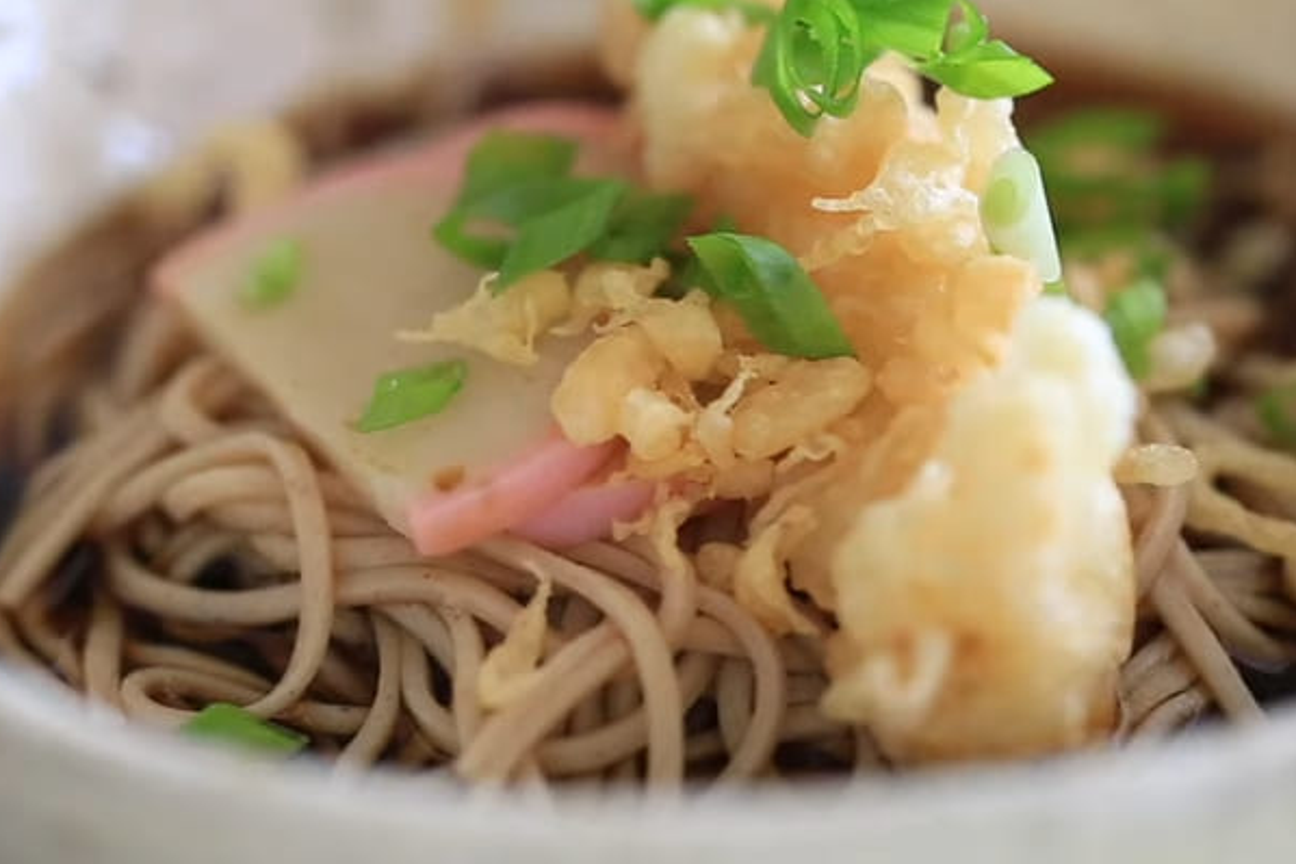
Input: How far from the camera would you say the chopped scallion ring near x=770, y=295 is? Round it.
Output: 24 centimeters
